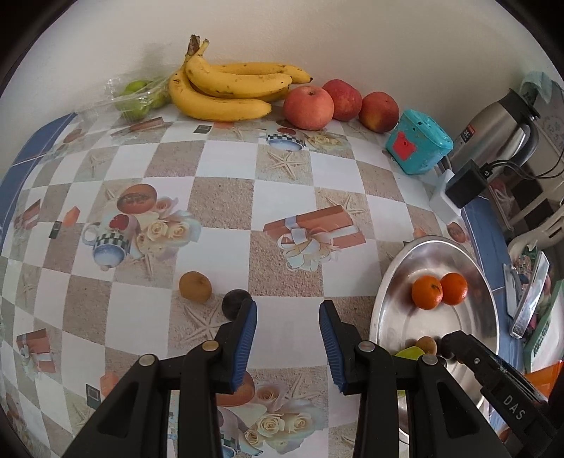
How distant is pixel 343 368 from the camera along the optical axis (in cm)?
6.9

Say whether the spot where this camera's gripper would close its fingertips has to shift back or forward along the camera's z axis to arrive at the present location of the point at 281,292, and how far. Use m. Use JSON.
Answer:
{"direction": "forward", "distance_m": 0.056}

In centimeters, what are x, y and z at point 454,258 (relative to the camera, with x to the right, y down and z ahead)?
(21.8, 1.4, 21.8)

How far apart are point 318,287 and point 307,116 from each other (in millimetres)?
226

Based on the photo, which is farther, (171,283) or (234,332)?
(171,283)

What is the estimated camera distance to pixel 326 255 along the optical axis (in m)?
0.208

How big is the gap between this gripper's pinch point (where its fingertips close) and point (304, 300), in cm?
6.0

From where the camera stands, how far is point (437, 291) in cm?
18.2

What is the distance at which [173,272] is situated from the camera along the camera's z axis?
0.573 ft

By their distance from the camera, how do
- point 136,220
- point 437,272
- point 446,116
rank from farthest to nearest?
point 446,116, point 437,272, point 136,220

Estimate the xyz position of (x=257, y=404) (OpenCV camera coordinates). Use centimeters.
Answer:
(-2.3, 12.7, 14.2)

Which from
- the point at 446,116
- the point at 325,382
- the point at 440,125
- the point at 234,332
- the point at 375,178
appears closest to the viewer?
the point at 234,332

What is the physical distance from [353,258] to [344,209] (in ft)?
0.194

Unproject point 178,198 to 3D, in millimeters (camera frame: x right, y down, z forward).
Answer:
(-112, -52, 204)

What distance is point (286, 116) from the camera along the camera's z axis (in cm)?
27.8

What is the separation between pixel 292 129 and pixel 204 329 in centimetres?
28.3

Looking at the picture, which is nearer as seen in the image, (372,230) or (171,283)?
(171,283)

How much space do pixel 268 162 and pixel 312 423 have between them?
27.6 cm

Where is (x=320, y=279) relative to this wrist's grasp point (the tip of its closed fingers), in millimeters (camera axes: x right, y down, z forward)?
(33, -6, 67)

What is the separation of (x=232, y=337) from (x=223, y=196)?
168 millimetres

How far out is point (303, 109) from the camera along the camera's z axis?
251 mm

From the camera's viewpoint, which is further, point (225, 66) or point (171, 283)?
point (225, 66)

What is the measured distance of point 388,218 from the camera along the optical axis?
0.244 meters

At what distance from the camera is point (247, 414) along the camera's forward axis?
136mm

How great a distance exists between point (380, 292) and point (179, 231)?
19.0 cm

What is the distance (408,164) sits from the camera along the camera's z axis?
11.20 inches

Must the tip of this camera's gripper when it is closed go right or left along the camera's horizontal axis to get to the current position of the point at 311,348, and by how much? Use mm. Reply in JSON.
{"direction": "right", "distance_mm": 22}
